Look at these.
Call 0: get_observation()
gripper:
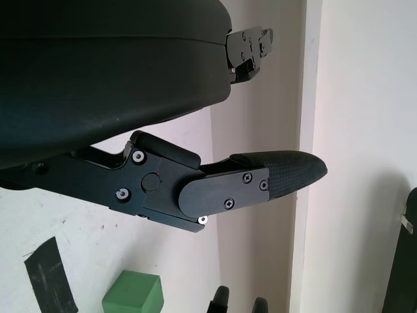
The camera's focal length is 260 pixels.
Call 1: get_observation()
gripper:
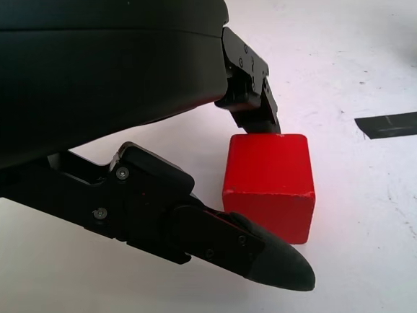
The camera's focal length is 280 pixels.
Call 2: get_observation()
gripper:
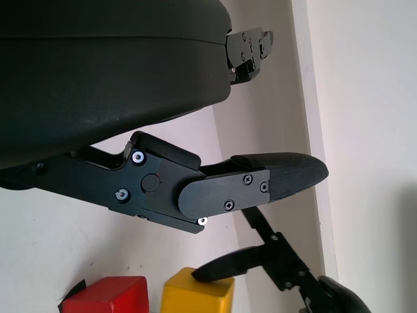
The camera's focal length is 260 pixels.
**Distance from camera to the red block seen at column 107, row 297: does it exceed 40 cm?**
Nope

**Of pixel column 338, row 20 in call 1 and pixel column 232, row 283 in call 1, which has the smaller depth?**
Pixel column 232, row 283 in call 1

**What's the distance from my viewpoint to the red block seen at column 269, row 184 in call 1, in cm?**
~13.8 cm

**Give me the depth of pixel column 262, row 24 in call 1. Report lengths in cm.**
~35.2 cm

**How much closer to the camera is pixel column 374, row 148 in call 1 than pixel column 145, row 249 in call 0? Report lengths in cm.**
10.3 cm

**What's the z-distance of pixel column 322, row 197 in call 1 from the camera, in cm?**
~19.0 cm

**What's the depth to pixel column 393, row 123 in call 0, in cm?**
~43.8 cm

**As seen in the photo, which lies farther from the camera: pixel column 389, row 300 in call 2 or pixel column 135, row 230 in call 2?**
Pixel column 389, row 300 in call 2

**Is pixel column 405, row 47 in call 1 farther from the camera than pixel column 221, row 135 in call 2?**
Nope

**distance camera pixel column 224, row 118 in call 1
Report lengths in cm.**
~25.5 cm

